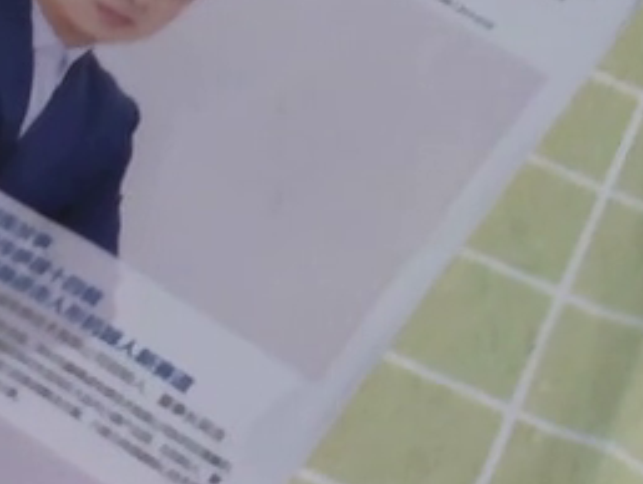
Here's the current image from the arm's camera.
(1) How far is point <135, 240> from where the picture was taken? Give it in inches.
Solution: Somewhere near 15.1in.
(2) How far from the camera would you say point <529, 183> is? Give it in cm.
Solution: Roughly 41.3cm.
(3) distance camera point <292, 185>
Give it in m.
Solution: It's about 0.400m away.
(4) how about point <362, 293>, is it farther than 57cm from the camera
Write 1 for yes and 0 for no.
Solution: 0
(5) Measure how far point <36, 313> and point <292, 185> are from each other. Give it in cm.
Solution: approx 7.6cm
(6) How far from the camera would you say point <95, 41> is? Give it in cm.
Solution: Point <95, 41> sits about 41.7cm away.
